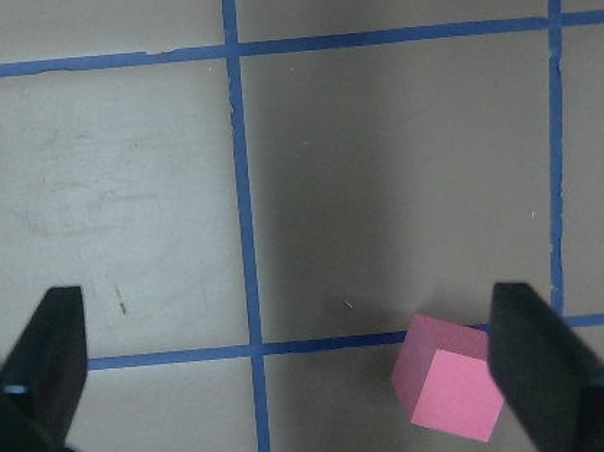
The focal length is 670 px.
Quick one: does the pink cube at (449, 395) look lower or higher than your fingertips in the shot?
lower
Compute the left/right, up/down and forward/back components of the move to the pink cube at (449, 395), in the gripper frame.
right by 5.3 inches, down by 8.4 inches, forward by 11.5 inches
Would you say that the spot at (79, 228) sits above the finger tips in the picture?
yes
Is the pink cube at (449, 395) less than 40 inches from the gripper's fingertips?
yes
